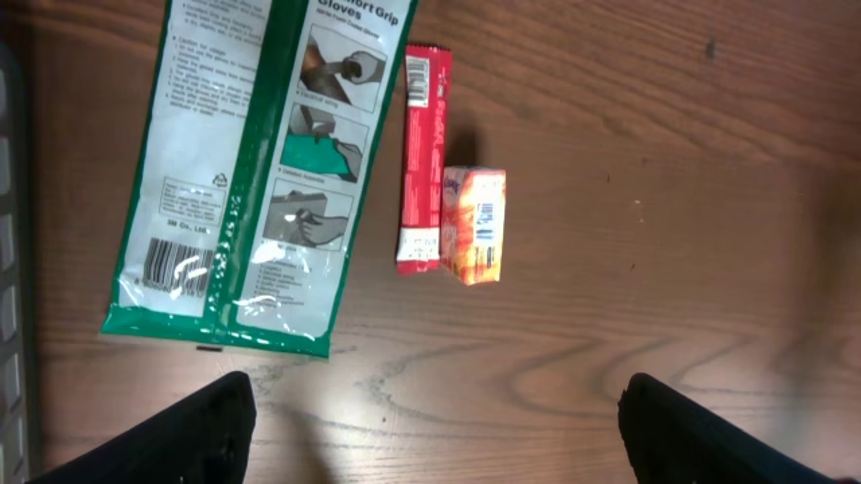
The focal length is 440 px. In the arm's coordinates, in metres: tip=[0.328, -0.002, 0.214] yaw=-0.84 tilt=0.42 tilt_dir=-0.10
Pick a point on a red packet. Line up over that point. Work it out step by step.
Red packet: at (427, 155)
Spot straight below the gripper: (333, 240)
Gap right in the picture ≈ 0.066 m
Gap up in the picture ≈ 0.057 m
Picture right, in the arm's axes = (cos(yaw), sin(yaw)) = (cos(-0.84), sin(-0.84)) = (0.667, -0.745)
Picture up, in the arm's axes = (-sin(yaw), cos(yaw)) = (0.745, 0.667)
Move = gap right × picture right + gap up × picture up = 0.066 × (0.667, -0.745) + 0.057 × (0.745, 0.667) = (0.086, -0.011) m
Goal = tip + move = (0.328, -0.002) + (0.086, -0.011) = (0.414, -0.013) m
Distance to move = √(0.086² + (-0.011)²) = 0.087 m
Lined up before the move (within 0.02 m)? 0.087 ≥ 0.02, so no
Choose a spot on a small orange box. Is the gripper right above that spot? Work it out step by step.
Small orange box: at (474, 223)
Spot straight below the gripper: (333, 240)
Gap right in the picture ≈ 0.084 m
Gap up in the picture ≈ 0.013 m
Picture right, in the arm's axes = (cos(yaw), sin(yaw)) = (cos(-0.84), sin(-0.84)) = (0.667, -0.745)
Picture up, in the arm's axes = (-sin(yaw), cos(yaw)) = (0.745, 0.667)
Move = gap right × picture right + gap up × picture up = 0.084 × (0.667, -0.745) + 0.013 × (0.745, 0.667) = (0.066, -0.054) m
Goal = tip + move = (0.328, -0.002) + (0.066, -0.054) = (0.394, -0.056) m
Distance to move = √(0.066² + (-0.054)²) = 0.085 m
Lined up (within 0.02 m)? 0.085 ≥ 0.02, so no
